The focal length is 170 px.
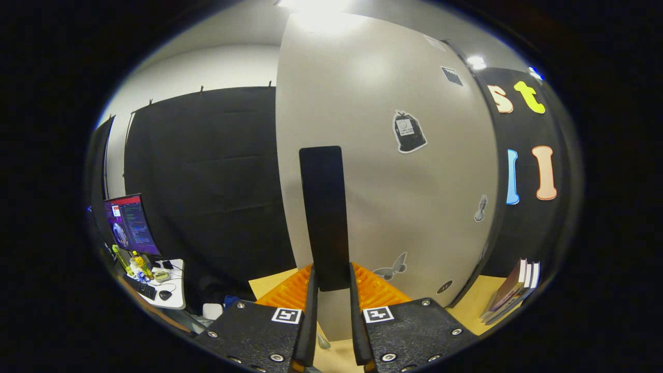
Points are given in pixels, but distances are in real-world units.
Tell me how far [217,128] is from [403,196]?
1.035 metres

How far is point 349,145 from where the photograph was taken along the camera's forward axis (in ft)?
0.508

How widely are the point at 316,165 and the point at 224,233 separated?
1044 millimetres

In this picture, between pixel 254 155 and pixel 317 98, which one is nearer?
pixel 317 98

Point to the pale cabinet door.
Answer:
[414, 207]

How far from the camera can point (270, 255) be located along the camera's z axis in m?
1.041

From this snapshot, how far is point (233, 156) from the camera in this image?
0.830 m

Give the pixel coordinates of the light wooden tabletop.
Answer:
(465, 311)

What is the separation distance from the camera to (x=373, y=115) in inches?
6.11

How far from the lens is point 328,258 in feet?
0.418

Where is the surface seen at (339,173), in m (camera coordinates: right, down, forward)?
(0.002, -0.016, 0.119)

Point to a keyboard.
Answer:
[142,288]

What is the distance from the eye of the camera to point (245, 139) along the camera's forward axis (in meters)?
0.850

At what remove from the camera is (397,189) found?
0.175m

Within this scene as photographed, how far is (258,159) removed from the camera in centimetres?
92.3

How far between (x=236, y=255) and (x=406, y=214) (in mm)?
1122

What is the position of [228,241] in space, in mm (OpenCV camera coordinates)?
(-676, 343, 869)

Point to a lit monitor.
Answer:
[131, 226]

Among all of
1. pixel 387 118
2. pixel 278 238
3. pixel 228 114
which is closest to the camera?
pixel 387 118

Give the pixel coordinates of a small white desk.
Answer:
[175,296]

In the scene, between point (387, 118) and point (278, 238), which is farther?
point (278, 238)

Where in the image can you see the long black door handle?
(326, 218)

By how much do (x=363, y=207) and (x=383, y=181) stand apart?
0.121 feet
